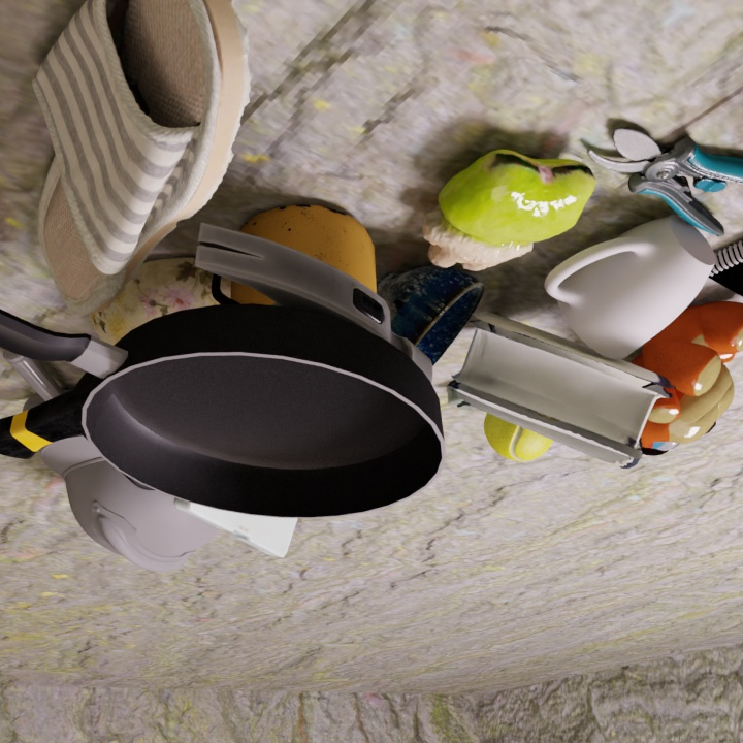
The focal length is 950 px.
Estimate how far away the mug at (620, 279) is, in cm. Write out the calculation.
Edge pixels: (570, 328), (699, 231)
Actual span ≈ 11.0 cm
Apparent span = √((699 - 570)² + (328 - 231)²) = 161 px
Distance from the camera = focal length · actual span / apparent span = 950 · 11.0 / 161 = 64.9 cm
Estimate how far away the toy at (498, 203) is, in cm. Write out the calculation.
Edge pixels: (428, 258), (590, 168)
Actual span ≈ 11.7 cm
Apparent span = √((590 - 428)² + (258 - 168)²) = 185 px
Distance from the camera = focal length · actual span / apparent span = 950 · 11.7 / 185 = 60.1 cm
